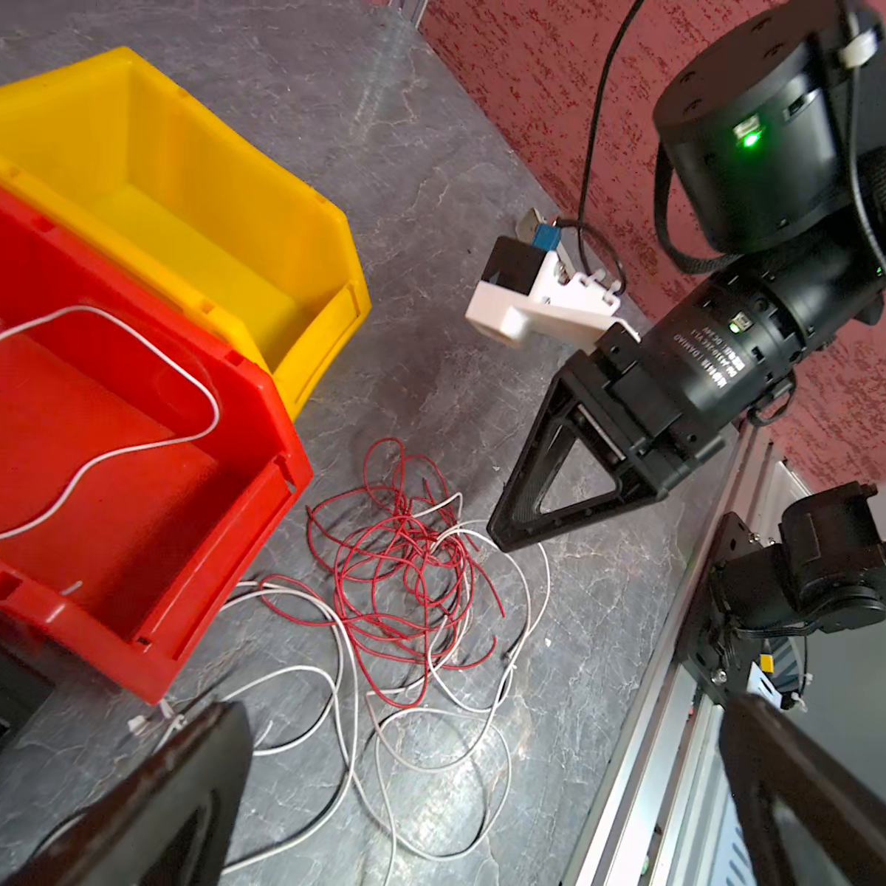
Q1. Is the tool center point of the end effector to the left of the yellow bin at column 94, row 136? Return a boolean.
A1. false

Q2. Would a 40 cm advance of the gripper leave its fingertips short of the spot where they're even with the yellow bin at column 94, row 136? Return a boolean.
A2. false

